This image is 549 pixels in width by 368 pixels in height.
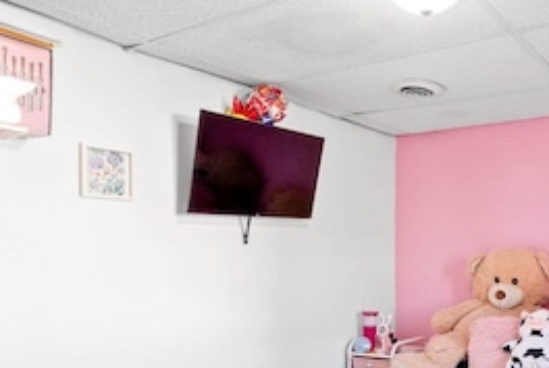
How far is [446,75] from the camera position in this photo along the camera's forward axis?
100 inches

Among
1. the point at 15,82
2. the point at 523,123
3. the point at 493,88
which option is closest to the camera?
the point at 15,82

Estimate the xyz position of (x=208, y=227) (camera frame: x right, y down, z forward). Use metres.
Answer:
(-0.27, 0.21, 2.76)

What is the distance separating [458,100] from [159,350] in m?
1.84

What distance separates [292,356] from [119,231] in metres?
1.11

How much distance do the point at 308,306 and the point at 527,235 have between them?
4.30 ft

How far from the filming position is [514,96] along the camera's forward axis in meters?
2.76

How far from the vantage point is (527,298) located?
287 centimetres

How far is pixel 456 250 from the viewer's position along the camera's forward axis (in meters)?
3.38

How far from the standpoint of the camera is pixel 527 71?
240 centimetres

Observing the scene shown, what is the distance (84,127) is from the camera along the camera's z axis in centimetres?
245

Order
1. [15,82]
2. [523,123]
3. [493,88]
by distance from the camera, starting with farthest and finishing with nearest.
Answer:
[523,123] → [493,88] → [15,82]

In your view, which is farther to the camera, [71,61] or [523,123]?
[523,123]

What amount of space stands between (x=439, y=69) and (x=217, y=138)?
99cm

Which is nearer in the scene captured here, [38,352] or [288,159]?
[38,352]

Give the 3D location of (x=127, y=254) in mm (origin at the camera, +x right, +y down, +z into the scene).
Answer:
(-546, 295, 2498)

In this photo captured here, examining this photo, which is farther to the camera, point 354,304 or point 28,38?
point 354,304

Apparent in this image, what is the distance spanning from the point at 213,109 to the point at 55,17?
72 cm

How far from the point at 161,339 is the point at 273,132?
3.41 ft

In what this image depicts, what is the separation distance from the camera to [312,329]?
3.14 m

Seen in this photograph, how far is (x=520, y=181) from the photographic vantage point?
3.14 meters

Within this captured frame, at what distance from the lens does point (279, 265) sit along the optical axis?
302 centimetres

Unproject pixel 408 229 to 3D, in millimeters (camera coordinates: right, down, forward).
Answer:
(882, 296, 3661)
